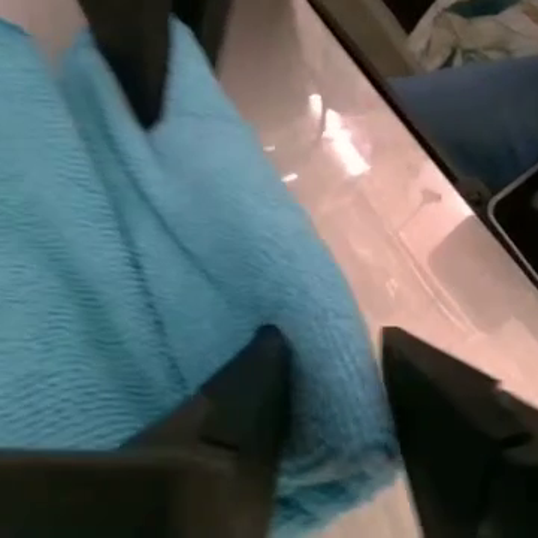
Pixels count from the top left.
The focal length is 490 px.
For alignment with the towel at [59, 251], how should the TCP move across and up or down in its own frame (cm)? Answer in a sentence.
Translate 7.2 cm left and 1.7 cm up.

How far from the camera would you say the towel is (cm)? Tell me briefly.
About 12.7 cm.

